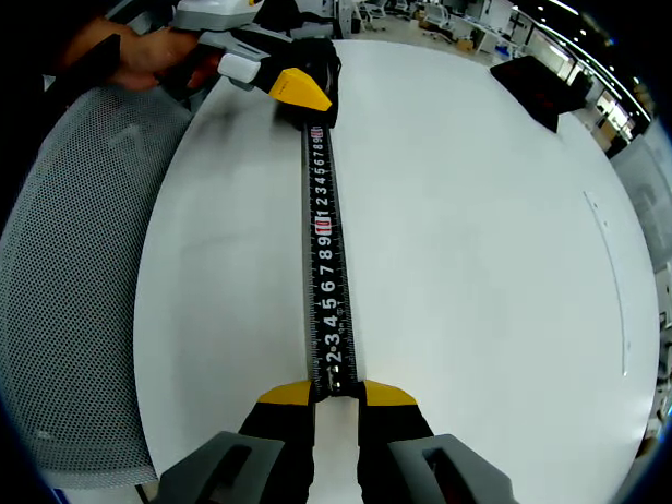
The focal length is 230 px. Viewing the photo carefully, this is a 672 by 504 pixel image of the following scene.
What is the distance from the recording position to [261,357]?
0.419 feet

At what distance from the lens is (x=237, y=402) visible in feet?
0.38

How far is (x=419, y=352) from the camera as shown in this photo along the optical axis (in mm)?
127

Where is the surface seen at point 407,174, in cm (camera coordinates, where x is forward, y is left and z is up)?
(18.2, -6.0, 6.7)

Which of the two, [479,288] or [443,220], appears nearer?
[479,288]

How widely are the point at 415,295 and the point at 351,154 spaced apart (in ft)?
0.43

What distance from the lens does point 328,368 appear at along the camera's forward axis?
10.5cm

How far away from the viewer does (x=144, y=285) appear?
14.6 centimetres

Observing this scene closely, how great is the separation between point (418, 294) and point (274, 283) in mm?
94

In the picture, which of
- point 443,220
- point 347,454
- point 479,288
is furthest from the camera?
point 443,220

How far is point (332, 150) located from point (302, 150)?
0.096 ft

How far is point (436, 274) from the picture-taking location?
147 mm

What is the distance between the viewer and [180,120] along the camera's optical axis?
0.776 ft

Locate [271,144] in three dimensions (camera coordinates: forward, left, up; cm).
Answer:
(20.0, 6.2, 10.4)

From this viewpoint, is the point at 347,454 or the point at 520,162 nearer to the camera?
the point at 347,454

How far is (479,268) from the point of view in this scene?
147 millimetres

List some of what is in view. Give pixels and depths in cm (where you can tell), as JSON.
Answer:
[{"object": "grey mesh chair", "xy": [74, 283]}, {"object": "blade", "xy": [325, 241], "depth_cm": 13.6}]

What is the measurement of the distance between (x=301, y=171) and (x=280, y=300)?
0.347 ft
